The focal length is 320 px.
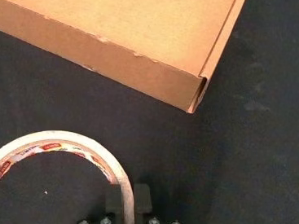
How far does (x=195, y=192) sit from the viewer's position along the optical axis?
19.3 cm

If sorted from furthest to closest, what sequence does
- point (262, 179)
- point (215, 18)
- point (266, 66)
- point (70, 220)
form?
point (215, 18) → point (266, 66) → point (262, 179) → point (70, 220)

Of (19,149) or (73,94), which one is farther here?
(73,94)

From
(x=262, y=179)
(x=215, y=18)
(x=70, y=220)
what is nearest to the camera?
(x=70, y=220)

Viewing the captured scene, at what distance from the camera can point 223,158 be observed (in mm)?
207

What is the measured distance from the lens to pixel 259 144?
0.215m

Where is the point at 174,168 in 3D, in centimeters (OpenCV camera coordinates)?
(1.5, 3.4, 19.9)

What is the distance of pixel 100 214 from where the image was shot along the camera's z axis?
17.9 centimetres

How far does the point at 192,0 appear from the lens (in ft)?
0.932

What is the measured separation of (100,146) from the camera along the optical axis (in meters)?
0.192

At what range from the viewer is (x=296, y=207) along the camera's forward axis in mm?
196

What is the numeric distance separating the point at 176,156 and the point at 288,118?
85 mm

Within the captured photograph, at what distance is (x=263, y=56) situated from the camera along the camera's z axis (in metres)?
0.258

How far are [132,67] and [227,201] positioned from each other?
0.099 m

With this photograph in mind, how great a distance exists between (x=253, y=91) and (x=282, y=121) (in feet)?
0.093

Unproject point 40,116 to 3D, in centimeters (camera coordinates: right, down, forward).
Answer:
(-7.2, 0.3, 20.6)

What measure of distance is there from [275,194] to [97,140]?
11.1cm

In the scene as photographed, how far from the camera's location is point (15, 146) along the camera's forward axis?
18.5 cm

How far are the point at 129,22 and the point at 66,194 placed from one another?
14.7cm

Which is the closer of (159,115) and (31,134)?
(31,134)

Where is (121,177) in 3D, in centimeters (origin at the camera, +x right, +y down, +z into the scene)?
(-1.7, 3.7, 18.4)

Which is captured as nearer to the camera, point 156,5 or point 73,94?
point 73,94

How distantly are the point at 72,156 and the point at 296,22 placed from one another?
220 mm
